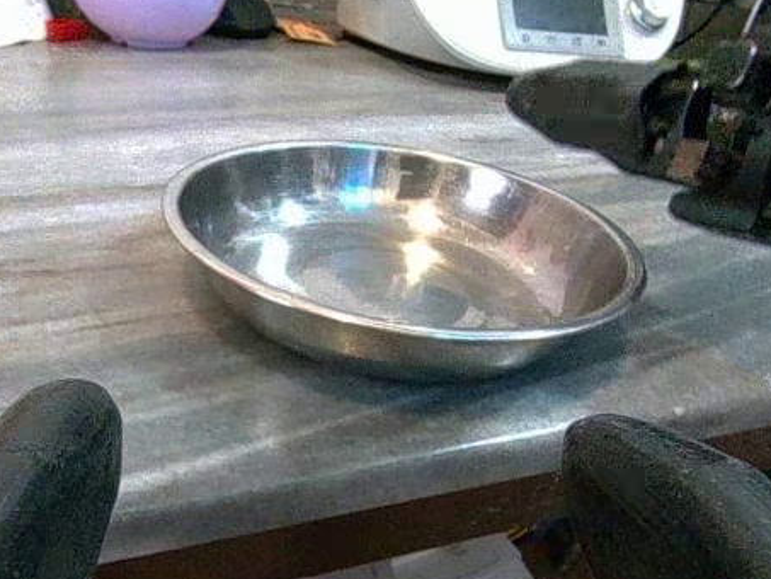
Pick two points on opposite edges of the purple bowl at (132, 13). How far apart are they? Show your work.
Real span ~ 10.7 cm
Edge pixels: (84, 13), (218, 13)
Apparent span = 218 - 84 = 134 px
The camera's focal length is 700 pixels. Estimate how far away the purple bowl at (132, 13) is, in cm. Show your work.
Distance = focal length * real span / apparent span = 700 * 10.7 / 134 = 55.9 cm
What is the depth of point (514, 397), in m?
0.20
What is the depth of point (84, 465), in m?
0.08
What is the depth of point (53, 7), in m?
0.56
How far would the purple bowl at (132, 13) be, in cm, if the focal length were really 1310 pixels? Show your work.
Distance = focal length * real span / apparent span = 1310 * 10.7 / 134 = 104.6 cm
